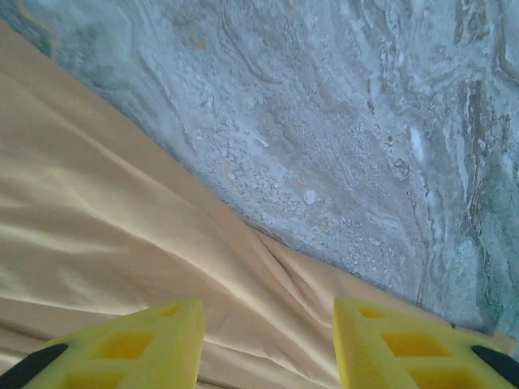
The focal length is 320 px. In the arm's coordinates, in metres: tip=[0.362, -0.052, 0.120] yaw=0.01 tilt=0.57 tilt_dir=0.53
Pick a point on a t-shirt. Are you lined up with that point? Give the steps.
T-shirt: pixel (105, 235)
Going straight down, the gripper lands at: (180, 228)
Error right in the image: about -0.039 m
Error up in the image: about 0.002 m
Image right, in the arm's axes = (cos(yaw), sin(yaw)) = (cos(0.01), sin(0.01)) = (1.000, 0.010)
Image up, in the arm's axes = (-sin(yaw), cos(yaw)) = (-0.010, 1.000)
Move = error right * image right + error up * image up = -0.039 * (1.000, 0.010) + 0.002 * (-0.010, 1.000) = (-0.039, 0.002) m
Goal = tip + move = (0.362, -0.052) + (-0.039, 0.002) = (0.323, -0.050) m
Distance to move = sqrt((-0.039)^2 + 0.002^2) = 0.039 m
Lined up (within 0.02 m)? 0.039 >= 0.02, so no
